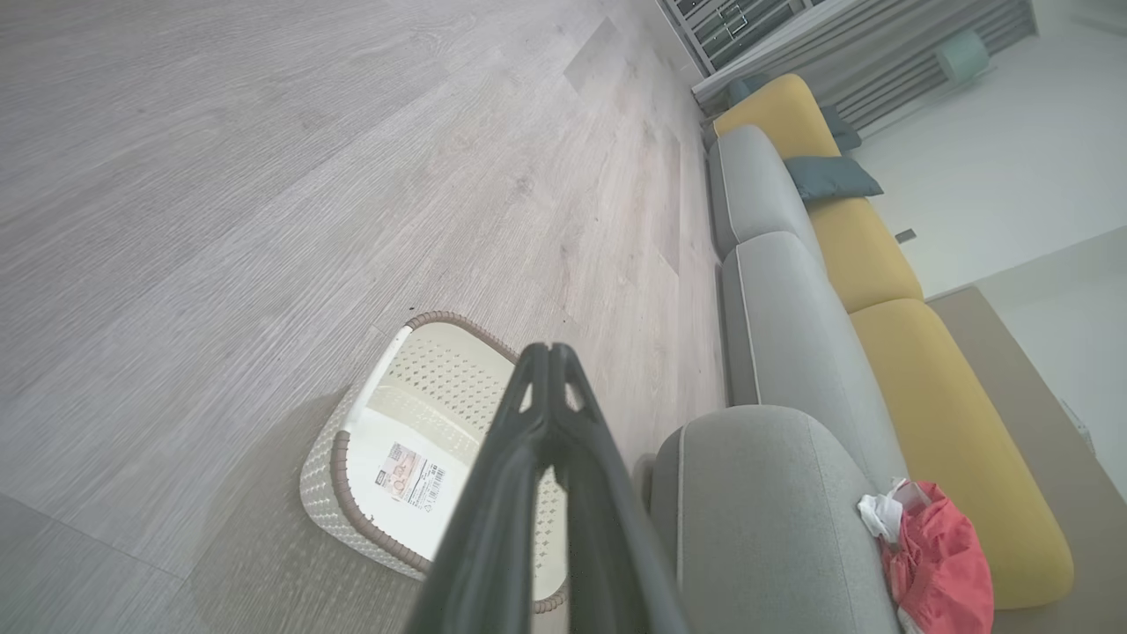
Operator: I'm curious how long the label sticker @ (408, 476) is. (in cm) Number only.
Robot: 7.7
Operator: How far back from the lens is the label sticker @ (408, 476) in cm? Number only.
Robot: 50.9
